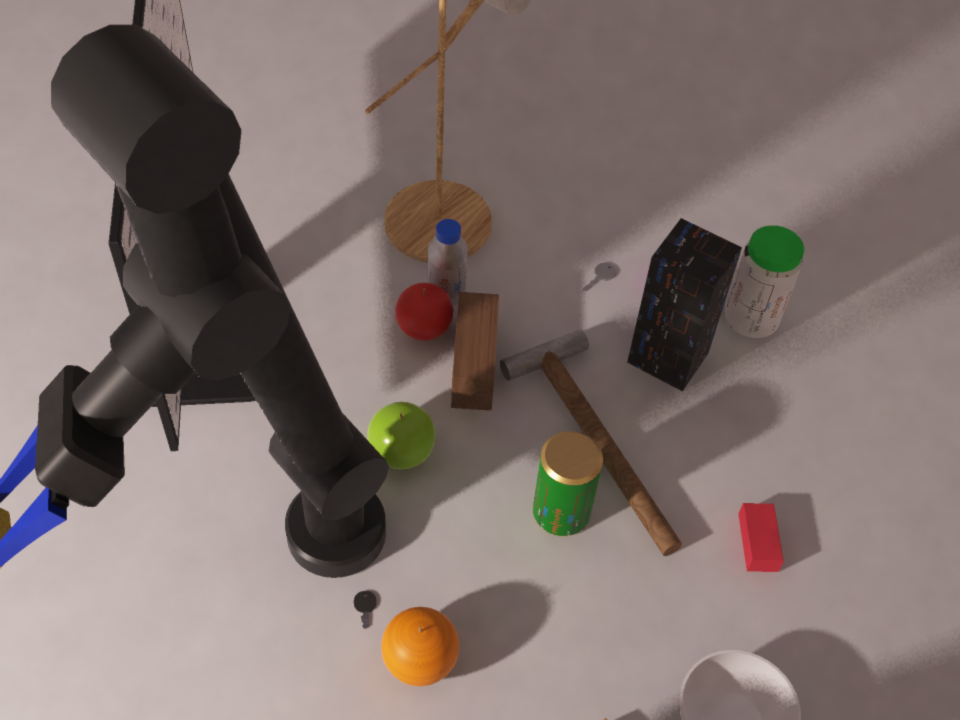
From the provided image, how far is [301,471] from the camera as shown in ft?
4.03

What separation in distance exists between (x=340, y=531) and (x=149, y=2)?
570 millimetres

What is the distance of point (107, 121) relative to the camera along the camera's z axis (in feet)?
2.49

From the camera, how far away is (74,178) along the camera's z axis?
66.68 inches

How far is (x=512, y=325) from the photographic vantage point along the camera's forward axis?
157.7 centimetres

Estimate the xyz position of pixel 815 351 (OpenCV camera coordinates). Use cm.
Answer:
(42.0, -1.1, 157.3)

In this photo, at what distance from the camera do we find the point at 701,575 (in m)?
1.38

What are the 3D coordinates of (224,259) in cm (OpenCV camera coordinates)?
(-17.5, -6.9, 86.1)

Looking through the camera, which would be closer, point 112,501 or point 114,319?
point 112,501

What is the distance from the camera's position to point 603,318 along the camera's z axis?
1.59 m

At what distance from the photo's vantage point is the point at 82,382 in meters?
0.93

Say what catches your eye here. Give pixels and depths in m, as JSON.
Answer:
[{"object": "block", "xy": [760, 537], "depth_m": 1.384}, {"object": "bottle", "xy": [448, 259], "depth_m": 1.520}]

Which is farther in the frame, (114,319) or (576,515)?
(114,319)

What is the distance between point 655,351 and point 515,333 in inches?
7.10

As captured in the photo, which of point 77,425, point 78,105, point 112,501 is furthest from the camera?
point 112,501

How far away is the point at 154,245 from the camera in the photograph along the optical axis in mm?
835

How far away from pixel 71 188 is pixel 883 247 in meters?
1.09

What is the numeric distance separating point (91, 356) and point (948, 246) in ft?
3.68
